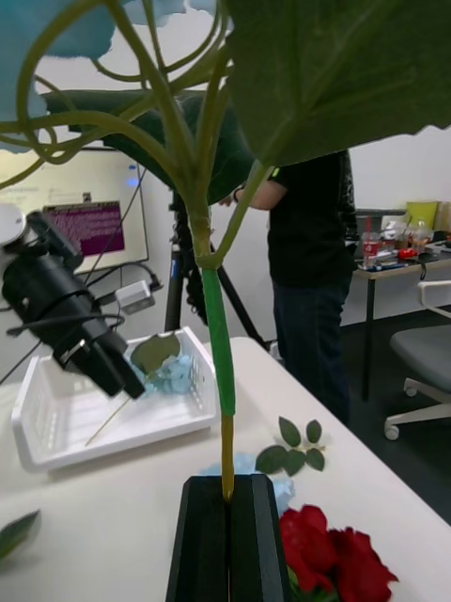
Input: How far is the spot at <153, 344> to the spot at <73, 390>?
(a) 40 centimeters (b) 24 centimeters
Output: b
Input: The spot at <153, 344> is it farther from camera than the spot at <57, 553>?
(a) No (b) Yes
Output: b
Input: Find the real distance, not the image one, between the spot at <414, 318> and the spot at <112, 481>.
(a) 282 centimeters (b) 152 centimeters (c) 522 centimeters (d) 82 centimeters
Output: a
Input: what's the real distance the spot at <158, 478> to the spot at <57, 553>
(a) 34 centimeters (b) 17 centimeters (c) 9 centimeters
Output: b
